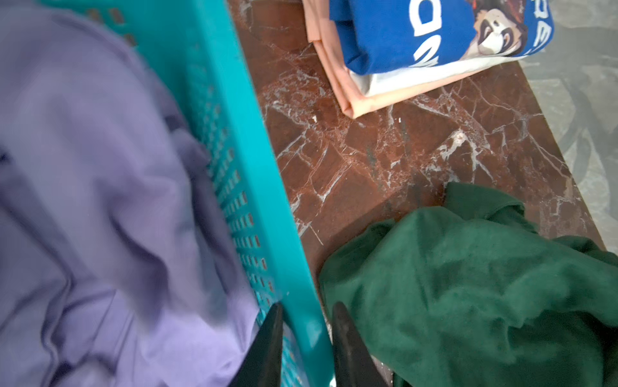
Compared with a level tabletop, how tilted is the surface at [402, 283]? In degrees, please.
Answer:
6
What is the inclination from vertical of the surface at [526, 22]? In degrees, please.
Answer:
85
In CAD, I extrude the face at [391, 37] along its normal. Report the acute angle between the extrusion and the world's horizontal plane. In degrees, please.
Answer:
61
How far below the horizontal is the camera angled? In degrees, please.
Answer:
72
